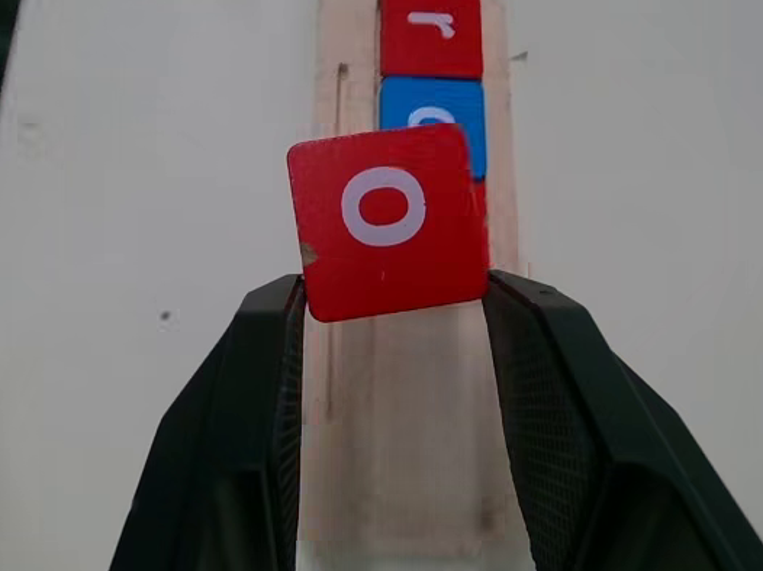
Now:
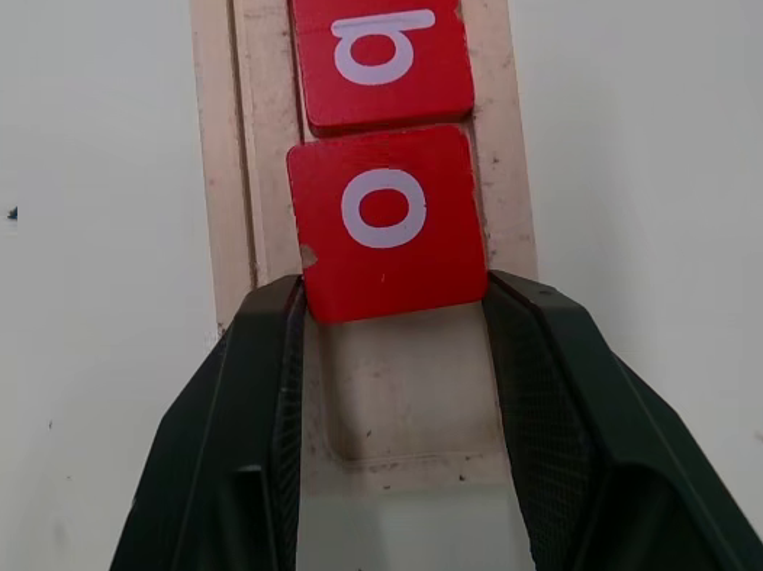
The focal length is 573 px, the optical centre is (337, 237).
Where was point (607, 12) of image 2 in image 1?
[582, 224]
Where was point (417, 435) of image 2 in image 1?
[431, 509]
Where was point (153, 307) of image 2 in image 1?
hidden
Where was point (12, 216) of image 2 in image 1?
[165, 317]
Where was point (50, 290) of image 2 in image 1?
[180, 368]
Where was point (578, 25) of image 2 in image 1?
[562, 231]
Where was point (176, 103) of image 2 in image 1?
[288, 250]
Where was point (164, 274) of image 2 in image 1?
hidden
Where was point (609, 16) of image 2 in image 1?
[584, 228]
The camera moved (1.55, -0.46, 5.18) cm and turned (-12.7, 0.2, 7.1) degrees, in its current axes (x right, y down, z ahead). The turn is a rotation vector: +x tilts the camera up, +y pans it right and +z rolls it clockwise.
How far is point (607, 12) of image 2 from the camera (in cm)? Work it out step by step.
Match in image 1: (582, 224)
Lens distortion: small
Corrected for the turn = (582, 224) rotated by (12.7, -0.2, -7.1) degrees = (577, 63)
Shift in y = 63 − 12 = 51 px
Pixels from centre = 63 − 237 = -174 px
Depth = (focal length × move down − pixels from centre × move ahead) / shift = (573 × (-0.46) − (-174) × 5.18) / 51 = (-263.58 − (-901.32)) / 51 = 637.74 / 51 = 12.5 cm
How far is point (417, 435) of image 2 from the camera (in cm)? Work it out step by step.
Match in image 1: (431, 509)
Lens distortion: small
Corrected for the turn = (431, 509) rotated by (12.7, -0.2, -7.1) degrees = (445, 354)
Shift in y = 354 − 435 = -81 px
Pixels from centre = 354 − 237 = 117 px
Depth = (focal length × move down − pixels from centre × move ahead) / shift = (573 × (-0.46) − 117 × 5.18) / (-81) = (-263.58 − 606.06) / (-81) = -869.64 / (-81) = 10.7 cm
